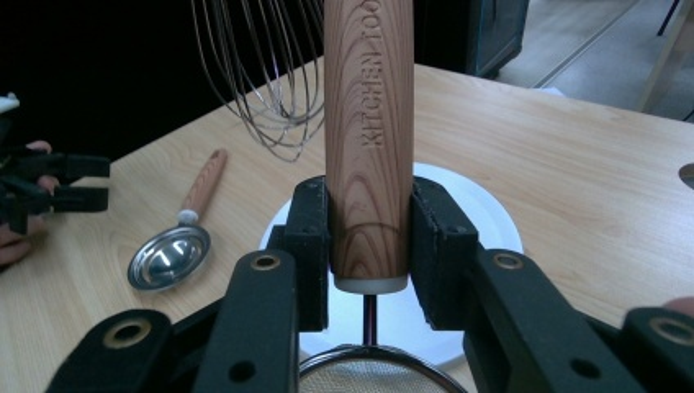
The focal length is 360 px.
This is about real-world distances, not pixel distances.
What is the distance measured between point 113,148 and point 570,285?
1.118m

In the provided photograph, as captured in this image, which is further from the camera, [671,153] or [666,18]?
[666,18]

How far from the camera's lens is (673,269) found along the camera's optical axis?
244 mm

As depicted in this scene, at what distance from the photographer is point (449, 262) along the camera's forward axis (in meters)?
0.077

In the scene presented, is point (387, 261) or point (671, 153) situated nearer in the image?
point (387, 261)

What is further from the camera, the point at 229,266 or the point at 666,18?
the point at 666,18

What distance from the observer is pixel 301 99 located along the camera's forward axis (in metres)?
0.524

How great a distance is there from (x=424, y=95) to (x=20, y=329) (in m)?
0.481

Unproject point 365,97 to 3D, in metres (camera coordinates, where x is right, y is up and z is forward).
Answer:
(0.005, 0.026, 0.093)

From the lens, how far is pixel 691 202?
0.284 metres

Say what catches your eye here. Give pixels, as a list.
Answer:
- small wire-mesh strainer (370, 148)

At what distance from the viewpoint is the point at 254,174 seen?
401mm

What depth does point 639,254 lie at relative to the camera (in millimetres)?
256

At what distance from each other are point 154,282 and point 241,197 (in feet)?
0.389

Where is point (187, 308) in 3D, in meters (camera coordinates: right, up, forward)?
(-0.125, -0.089, 0.280)

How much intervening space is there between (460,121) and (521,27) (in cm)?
192.5

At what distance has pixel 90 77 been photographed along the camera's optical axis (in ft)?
2.940

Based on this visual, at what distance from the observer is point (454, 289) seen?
0.079 meters
